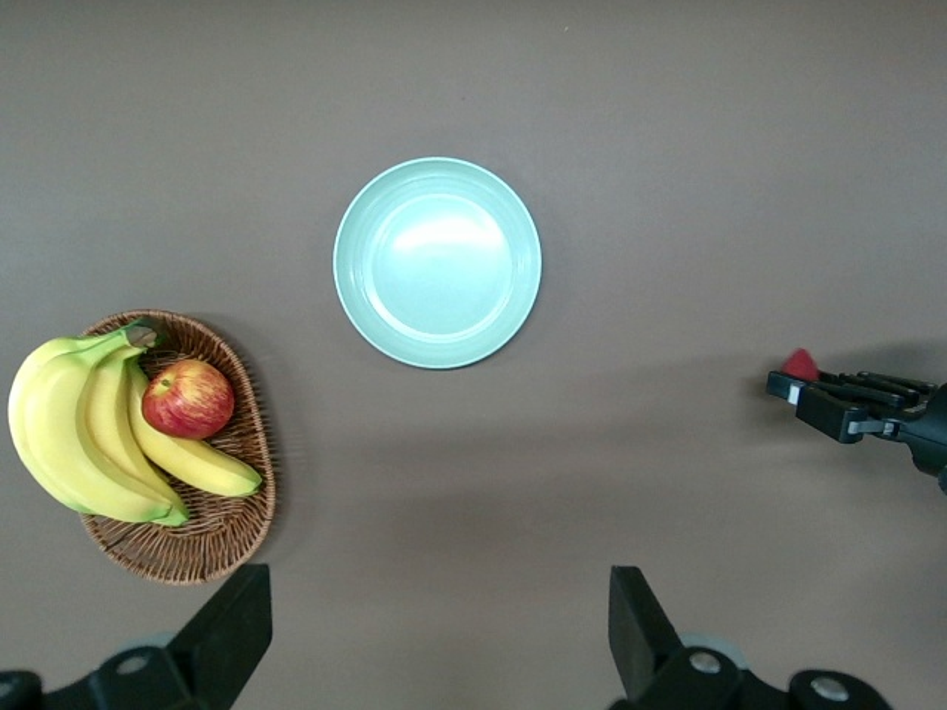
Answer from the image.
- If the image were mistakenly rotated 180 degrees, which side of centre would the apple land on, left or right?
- right
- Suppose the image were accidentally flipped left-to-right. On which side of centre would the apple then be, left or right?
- right
